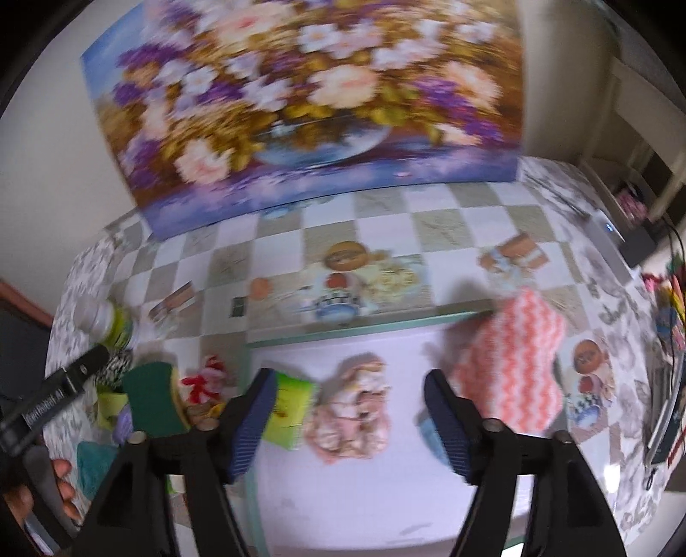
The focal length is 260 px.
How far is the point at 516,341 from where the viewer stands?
0.17 meters

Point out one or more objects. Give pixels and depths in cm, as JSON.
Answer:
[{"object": "pink plush toy", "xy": [356, 411], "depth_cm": 19.5}, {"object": "checked tablecloth", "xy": [386, 214], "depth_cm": 30.5}, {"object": "white tray", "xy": [386, 493], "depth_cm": 18.5}, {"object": "flower painting", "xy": [309, 99], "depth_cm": 23.1}, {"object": "coral zigzag cloth", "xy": [515, 369], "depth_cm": 16.6}, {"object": "green sponge pack", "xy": [292, 407], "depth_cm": 20.4}]

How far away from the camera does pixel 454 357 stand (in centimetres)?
22.8

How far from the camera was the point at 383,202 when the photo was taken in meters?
0.32

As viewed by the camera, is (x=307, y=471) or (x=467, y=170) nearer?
(x=307, y=471)

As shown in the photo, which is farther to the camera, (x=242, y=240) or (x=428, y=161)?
(x=242, y=240)

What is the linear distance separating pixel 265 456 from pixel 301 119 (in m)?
0.36

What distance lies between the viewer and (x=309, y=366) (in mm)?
242

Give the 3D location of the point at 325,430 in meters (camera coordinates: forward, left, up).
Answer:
(0.201, 0.018, -0.107)

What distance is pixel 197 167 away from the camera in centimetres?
27.8

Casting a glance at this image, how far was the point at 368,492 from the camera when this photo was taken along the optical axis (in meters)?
0.19

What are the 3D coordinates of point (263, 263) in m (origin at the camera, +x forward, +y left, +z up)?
(0.302, 0.101, 0.046)

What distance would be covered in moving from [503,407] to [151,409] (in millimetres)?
335

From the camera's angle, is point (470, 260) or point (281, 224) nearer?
point (470, 260)

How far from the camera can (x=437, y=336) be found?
0.24m

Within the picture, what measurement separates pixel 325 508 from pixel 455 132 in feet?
1.43

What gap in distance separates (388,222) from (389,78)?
179mm

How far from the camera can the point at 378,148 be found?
0.929 ft
